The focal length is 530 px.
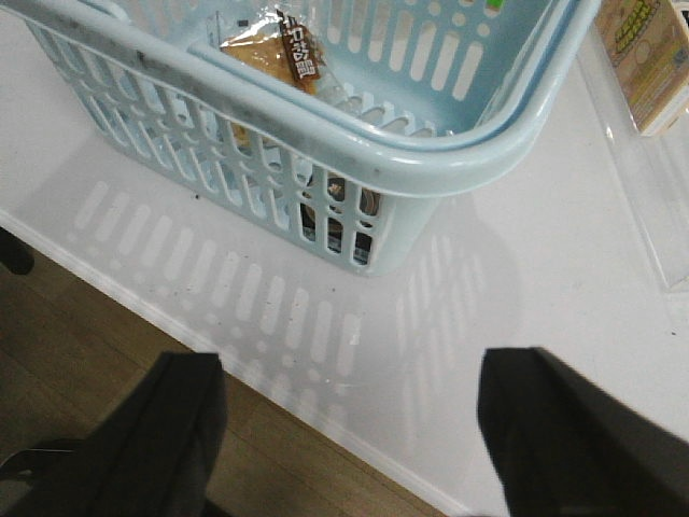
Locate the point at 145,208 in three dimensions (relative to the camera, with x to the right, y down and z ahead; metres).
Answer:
(-0.145, -0.028, 0.396)

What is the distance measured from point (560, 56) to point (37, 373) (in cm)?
111.9

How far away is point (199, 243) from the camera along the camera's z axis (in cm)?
38.6

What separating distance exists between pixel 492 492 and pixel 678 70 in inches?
13.18

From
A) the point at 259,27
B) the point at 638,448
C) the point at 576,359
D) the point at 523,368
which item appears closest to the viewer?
the point at 638,448

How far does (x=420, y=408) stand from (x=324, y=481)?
2.441ft

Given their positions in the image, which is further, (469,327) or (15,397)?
(15,397)

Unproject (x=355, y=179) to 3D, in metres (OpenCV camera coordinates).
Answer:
(0.006, -0.027, 0.214)

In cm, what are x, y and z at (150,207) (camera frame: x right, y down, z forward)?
(-14.2, -2.9, 39.6)

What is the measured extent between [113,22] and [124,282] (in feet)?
0.641

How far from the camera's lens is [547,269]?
0.396 m

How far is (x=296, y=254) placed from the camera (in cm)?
38.7

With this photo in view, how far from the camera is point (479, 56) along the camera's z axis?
40.2cm

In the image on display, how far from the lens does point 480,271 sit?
0.392 m

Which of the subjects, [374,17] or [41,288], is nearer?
[374,17]

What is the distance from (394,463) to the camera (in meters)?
0.330

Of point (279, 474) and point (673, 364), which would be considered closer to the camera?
point (673, 364)

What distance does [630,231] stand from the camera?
41.7 cm

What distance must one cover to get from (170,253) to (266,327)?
0.089 m

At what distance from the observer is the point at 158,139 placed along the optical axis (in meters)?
0.372

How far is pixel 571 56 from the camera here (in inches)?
9.30

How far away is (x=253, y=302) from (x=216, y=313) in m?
0.026

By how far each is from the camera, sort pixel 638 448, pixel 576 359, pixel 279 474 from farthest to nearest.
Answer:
pixel 279 474, pixel 576 359, pixel 638 448
